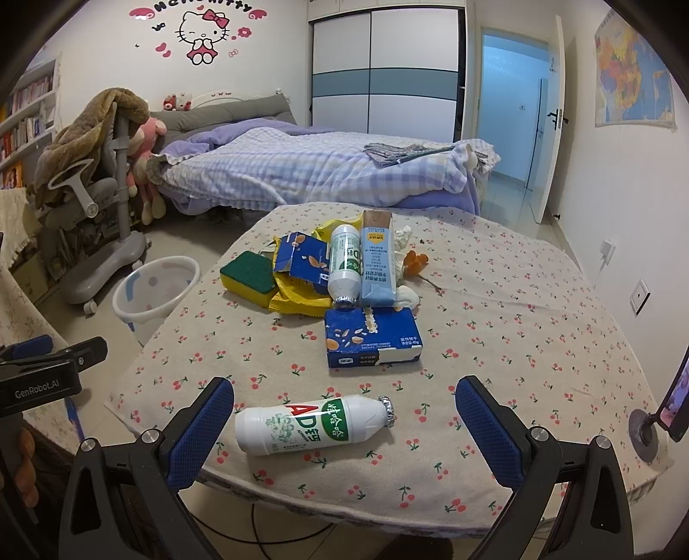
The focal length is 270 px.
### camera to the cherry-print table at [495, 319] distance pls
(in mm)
313 millimetres

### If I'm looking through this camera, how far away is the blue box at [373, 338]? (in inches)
9.8 inches

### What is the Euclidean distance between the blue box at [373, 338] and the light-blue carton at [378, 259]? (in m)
0.089 metres

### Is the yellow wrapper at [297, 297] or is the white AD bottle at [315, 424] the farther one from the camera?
the yellow wrapper

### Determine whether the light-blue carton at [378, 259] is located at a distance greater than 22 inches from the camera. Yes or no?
no

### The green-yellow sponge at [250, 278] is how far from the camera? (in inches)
12.4 inches

